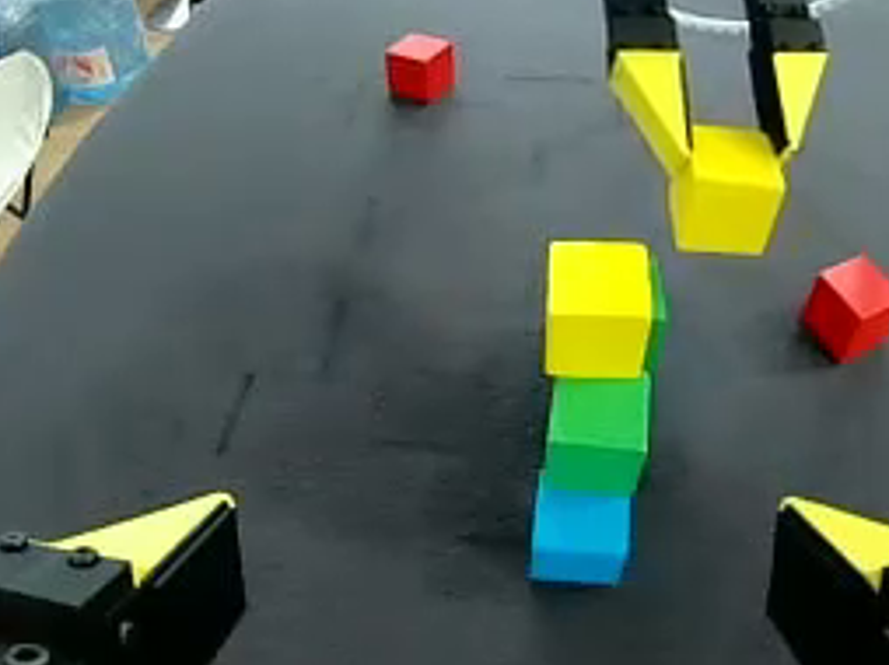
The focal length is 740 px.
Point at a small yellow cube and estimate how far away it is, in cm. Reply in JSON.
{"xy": [729, 190], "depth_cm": 22.2}
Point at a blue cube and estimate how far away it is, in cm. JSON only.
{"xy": [582, 530], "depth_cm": 21.9}
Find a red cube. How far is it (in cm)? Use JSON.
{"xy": [855, 309], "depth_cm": 28.1}
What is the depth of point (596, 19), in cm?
53.0
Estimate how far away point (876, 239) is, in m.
0.356
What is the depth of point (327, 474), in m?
0.267
